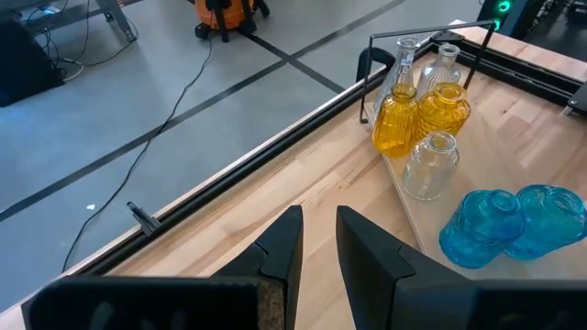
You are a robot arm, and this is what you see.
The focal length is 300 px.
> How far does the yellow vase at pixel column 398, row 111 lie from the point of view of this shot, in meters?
About 0.426 m.
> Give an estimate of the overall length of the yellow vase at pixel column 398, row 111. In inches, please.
It's 4.6 in long.
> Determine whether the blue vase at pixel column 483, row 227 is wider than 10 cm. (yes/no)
No
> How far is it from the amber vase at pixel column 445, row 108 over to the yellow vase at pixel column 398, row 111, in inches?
That's roughly 2.6 in.
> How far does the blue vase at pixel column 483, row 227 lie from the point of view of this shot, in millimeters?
I'd estimate 305 mm.
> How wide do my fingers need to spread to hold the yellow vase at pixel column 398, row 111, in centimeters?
I'd put it at 5.4 cm.
